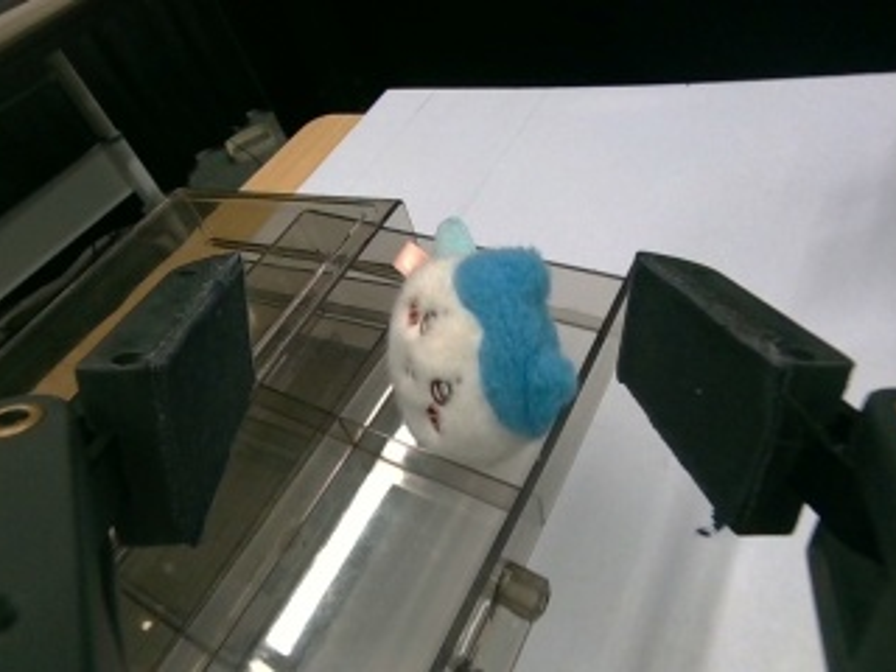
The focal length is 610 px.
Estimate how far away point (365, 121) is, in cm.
50.5
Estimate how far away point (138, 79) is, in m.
1.63
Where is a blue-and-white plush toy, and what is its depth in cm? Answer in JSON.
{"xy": [477, 354], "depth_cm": 16.2}
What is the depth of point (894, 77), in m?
0.35
